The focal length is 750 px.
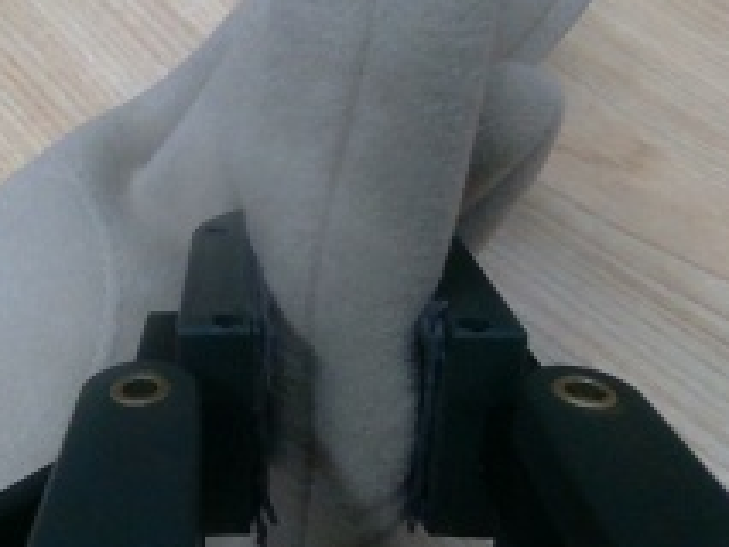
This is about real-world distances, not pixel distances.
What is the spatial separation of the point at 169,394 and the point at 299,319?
0.074 feet

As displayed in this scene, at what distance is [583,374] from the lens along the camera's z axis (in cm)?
7.7

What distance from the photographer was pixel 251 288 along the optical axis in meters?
0.084

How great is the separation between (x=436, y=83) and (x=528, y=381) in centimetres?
3.2

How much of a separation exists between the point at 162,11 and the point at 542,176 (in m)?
0.090

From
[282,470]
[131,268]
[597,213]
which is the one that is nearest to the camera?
[282,470]

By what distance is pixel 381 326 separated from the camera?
0.085 meters

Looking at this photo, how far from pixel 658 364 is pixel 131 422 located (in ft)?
0.326

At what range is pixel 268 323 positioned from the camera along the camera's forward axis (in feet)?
0.289

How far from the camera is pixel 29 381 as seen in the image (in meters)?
0.105

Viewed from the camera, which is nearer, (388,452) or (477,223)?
(388,452)

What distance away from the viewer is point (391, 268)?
0.084 metres

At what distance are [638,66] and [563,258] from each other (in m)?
0.050

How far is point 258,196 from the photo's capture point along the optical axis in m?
0.090

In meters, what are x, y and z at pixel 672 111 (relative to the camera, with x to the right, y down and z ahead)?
(0.061, -0.033, 0.160)

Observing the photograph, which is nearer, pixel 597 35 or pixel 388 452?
pixel 388 452

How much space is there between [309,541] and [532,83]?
0.261 ft

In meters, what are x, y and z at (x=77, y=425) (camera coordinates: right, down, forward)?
(-0.025, 0.014, 0.063)

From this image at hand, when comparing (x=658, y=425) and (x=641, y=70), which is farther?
(x=641, y=70)

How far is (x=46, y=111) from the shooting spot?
148mm

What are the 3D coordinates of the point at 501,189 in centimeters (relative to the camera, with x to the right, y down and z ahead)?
(2.2, -1.4, 12.6)

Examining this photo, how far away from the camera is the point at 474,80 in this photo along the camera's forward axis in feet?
0.271

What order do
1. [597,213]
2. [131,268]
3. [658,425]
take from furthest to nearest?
[597,213] → [131,268] → [658,425]
